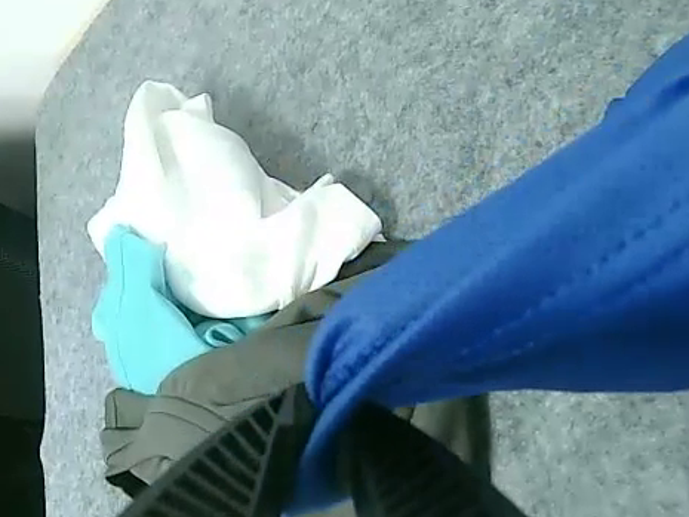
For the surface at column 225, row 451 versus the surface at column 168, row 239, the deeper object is the surface at column 168, row 239.
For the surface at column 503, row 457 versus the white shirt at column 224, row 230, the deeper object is the white shirt at column 224, row 230.
